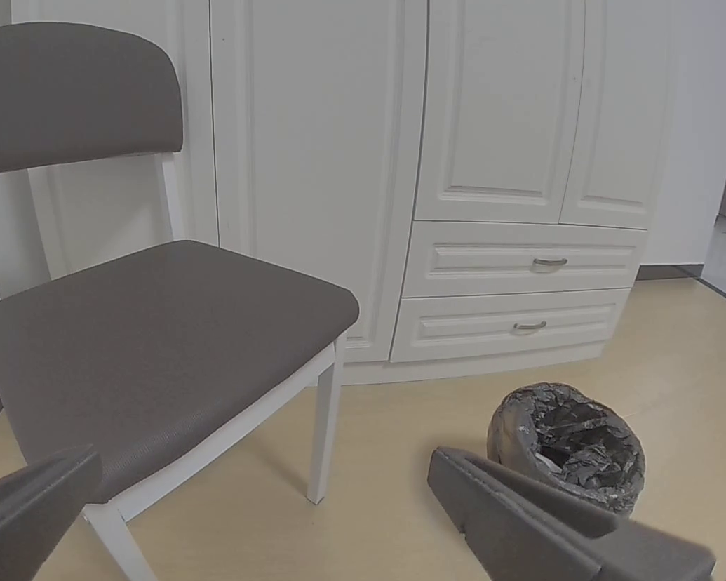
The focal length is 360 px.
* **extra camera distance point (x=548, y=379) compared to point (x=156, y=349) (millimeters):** 763
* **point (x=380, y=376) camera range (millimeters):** 958
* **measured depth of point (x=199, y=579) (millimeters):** 451
